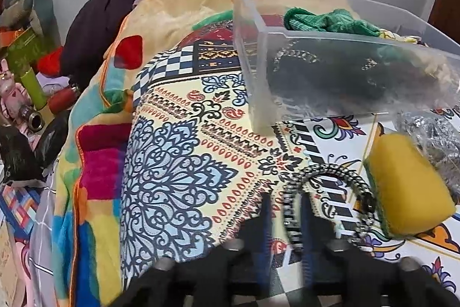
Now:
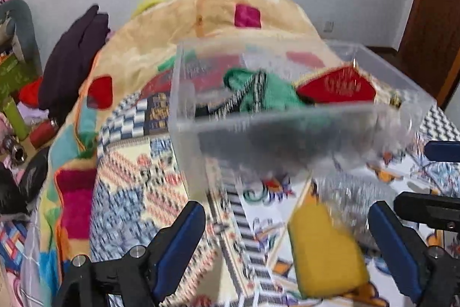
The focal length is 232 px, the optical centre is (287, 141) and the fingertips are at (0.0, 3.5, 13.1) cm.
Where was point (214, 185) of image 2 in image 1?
[281, 119]
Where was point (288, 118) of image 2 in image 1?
[368, 41]
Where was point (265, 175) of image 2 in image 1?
[331, 114]
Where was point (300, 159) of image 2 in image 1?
[363, 103]
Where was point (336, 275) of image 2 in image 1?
[429, 203]
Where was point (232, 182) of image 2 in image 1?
[300, 117]
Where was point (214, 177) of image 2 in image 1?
[280, 112]
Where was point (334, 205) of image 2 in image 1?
[412, 138]
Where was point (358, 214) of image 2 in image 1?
[440, 145]
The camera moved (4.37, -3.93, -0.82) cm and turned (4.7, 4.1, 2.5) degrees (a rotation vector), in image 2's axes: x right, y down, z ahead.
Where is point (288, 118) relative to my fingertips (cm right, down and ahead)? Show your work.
Same point in image 1: (368, 41)
Lens distortion: too large to triangulate
Estimated depth ≈ 15.3 cm
Right of the camera = (x − centre x) × depth / focal length = (288 − 287) × 15.3 / 232 = 0.1 cm
Down from the camera = (y − centre y) × depth / focal length = (118 − 141) × 15.3 / 232 = -1.5 cm
From the fingertips = (right, down, depth) − fingertips = (0.1, -1.5, 15.3) − (0.0, 3.5, 13.1) = (0.1, -5.0, 2.2) cm
Between the fingers? no
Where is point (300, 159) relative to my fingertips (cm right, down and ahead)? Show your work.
Same point in image 1: (363, 103)
Lens distortion: too large to triangulate
Estimated depth ≈ 19.5 cm
Right of the camera = (x − centre x) × depth / focal length = (300 − 287) × 19.5 / 232 = 1.1 cm
Down from the camera = (y − centre y) × depth / focal length = (159 − 141) × 19.5 / 232 = 1.5 cm
From the fingertips = (right, down, depth) − fingertips = (1.1, 1.5, 19.5) − (0.0, 3.5, 13.1) = (1.1, -2.0, 6.4) cm
Between the fingers? no
